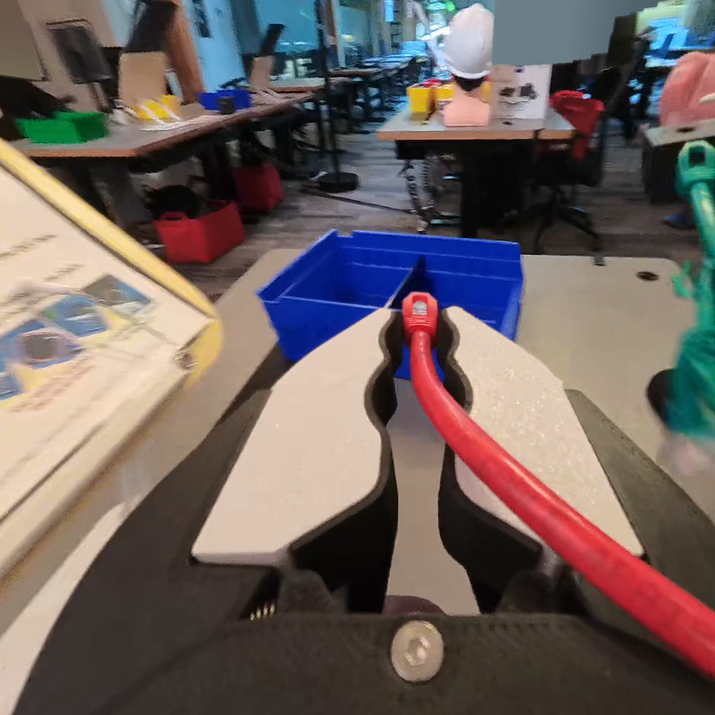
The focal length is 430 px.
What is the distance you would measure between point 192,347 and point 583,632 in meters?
0.306

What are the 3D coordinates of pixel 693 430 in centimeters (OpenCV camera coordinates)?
(7.2, 1.6, 8.3)

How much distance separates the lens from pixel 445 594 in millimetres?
318

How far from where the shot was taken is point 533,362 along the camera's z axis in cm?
9.7

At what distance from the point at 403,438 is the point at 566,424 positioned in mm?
374

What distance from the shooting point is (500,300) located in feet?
1.992

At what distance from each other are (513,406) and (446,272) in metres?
0.562

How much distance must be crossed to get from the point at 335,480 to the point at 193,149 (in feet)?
9.115

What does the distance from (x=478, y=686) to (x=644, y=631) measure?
24 mm

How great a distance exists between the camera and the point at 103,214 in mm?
2348

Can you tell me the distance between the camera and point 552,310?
608mm

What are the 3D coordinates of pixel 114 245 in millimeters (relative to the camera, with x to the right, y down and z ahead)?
(-162, -78, 326)

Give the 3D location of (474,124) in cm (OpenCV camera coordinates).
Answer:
(48.5, -94.1, 167.9)

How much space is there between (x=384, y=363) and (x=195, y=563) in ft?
0.177

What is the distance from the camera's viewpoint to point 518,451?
0.249 feet

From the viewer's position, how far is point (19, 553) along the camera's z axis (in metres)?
0.202

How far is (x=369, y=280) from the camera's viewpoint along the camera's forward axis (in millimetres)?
680

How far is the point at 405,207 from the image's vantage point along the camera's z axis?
11.020 ft
